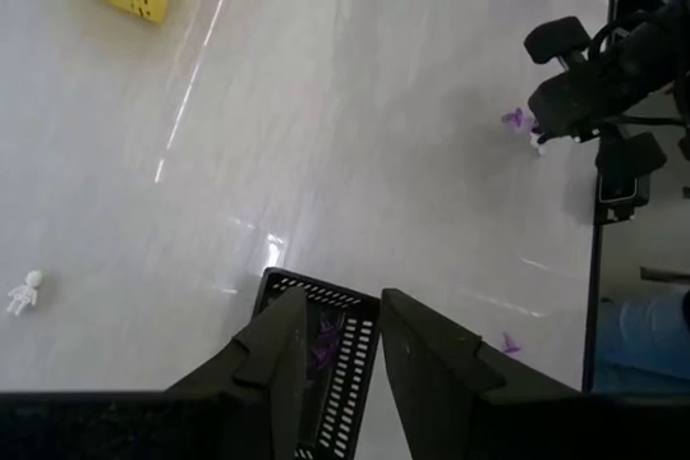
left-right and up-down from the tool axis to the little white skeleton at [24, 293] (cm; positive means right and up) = -23.2, -9.7
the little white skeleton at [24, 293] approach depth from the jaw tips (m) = 0.188
